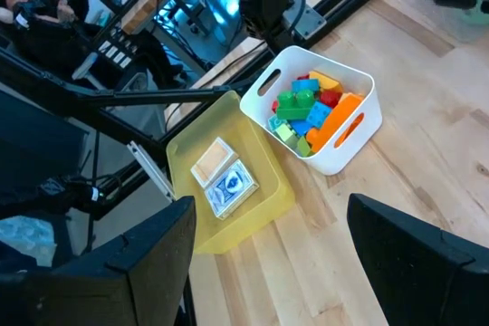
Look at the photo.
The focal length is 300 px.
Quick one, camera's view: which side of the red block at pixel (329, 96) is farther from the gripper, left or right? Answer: Right
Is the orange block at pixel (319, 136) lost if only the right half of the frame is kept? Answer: No
